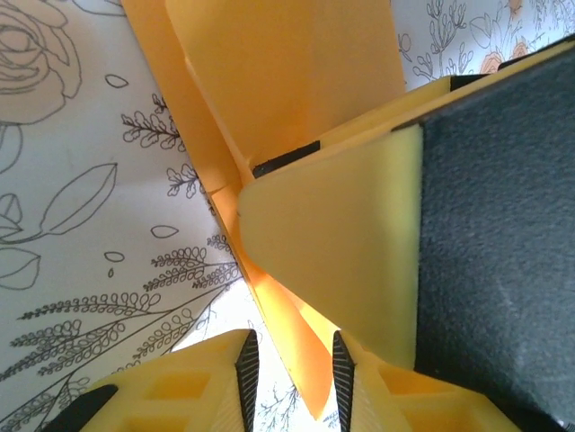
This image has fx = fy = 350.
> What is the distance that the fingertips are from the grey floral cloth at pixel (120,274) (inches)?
Measured at the fingertips, my distance to the grey floral cloth at pixel (120,274) is 1.9 inches.
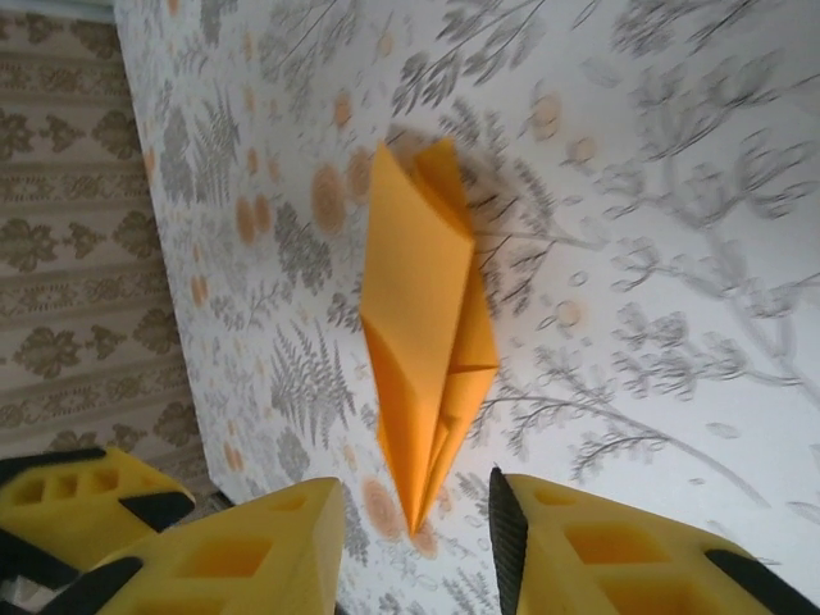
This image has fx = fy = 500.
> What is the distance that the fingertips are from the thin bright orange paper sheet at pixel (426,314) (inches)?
Measured at the fingertips, my distance to the thin bright orange paper sheet is 5.0 inches.
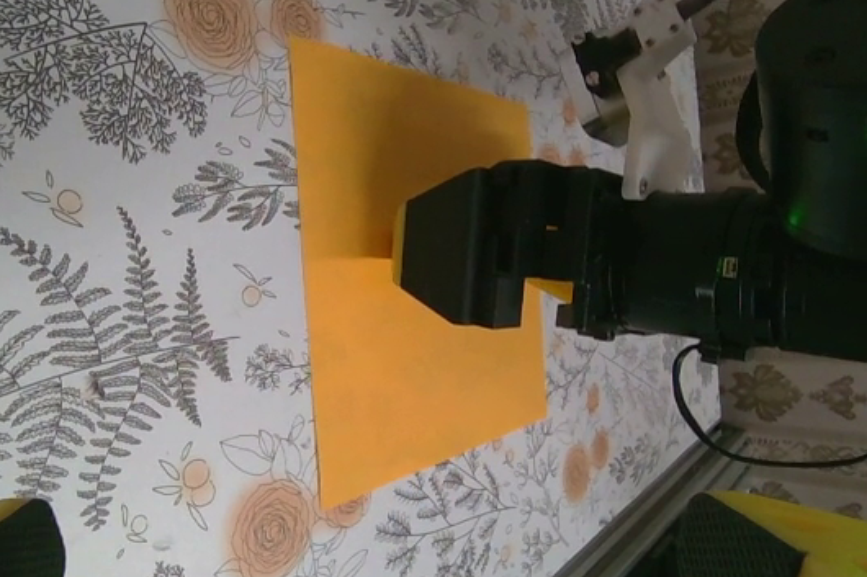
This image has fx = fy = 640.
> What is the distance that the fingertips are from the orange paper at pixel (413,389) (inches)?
Measured at the fingertips, my distance to the orange paper is 8.5 inches.
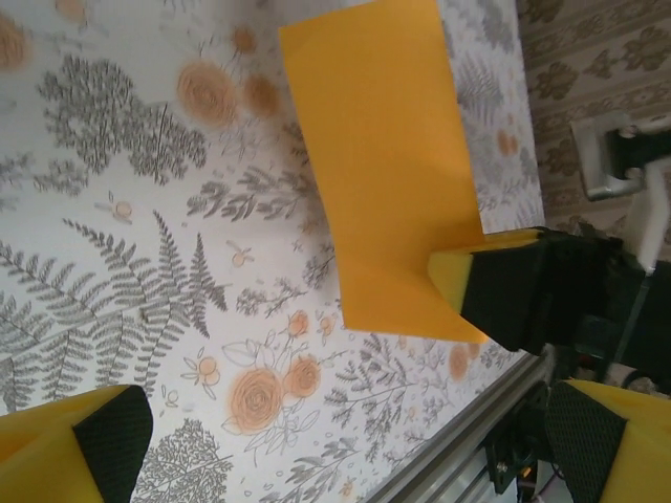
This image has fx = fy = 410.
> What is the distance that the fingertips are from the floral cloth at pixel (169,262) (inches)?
Measured at the fingertips, my distance to the floral cloth at pixel (169,262) is 6.6 inches.
